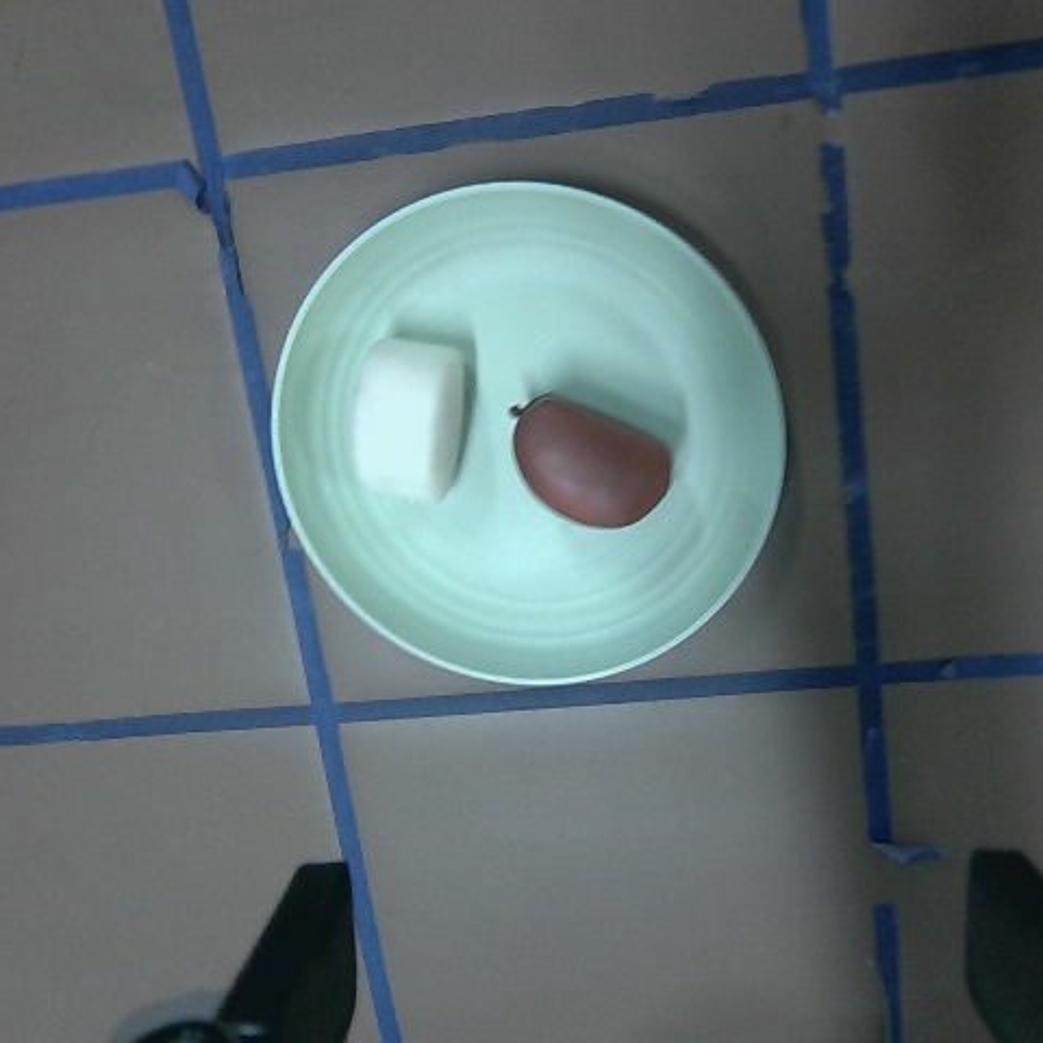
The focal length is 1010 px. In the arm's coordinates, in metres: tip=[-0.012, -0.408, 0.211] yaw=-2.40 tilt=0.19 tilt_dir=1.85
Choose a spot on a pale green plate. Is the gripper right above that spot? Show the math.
Pale green plate: at (566, 294)
Spot straight below the gripper: (663, 512)
Gap right in the picture ≈ -0.034 m
Gap up in the picture ≈ 0.080 m
Picture right, in the arm's axes = (cos(yaw), sin(yaw)) = (cos(-2.40), sin(-2.40)) = (-0.737, -0.675)
Picture up, in the arm's axes = (-sin(yaw), cos(yaw)) = (0.675, -0.737)
Move = gap right · picture right + gap up · picture up = -0.034 · (-0.737, -0.675) + 0.080 · (0.675, -0.737) = (0.079, -0.036) m
Goal = tip + move = (-0.012, -0.408) + (0.079, -0.036) = (0.067, -0.444) m
Length of the move = √(0.079² + (-0.036)²) = 0.087 m
Lined up (within 0.02 m)? 0.087 ≥ 0.02, so no
